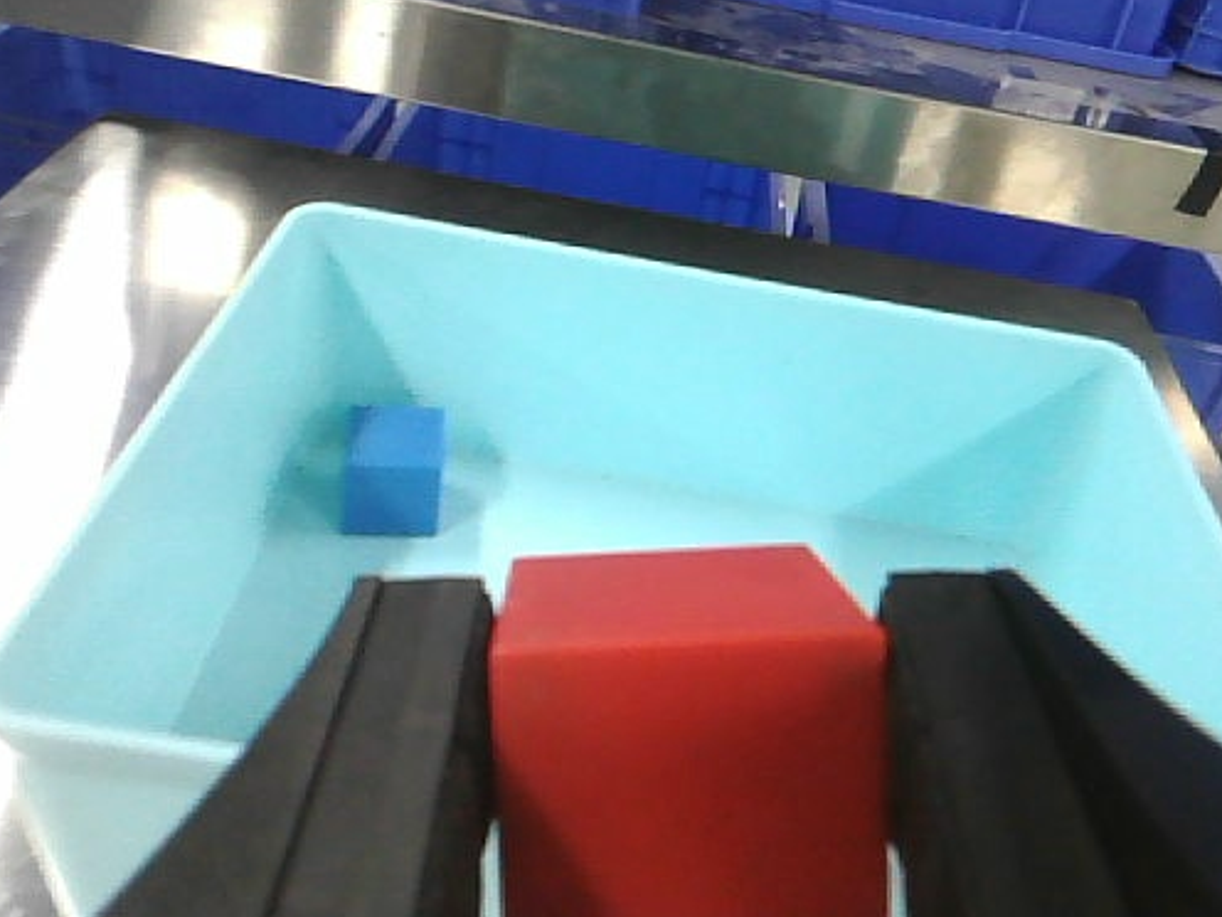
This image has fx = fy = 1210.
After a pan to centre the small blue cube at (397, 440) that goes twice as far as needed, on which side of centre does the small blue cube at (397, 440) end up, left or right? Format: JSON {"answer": "right"}
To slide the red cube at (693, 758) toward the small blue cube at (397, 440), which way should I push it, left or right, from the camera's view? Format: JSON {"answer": "left"}
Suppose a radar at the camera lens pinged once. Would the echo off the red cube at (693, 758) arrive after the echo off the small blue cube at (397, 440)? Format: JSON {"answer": "no"}
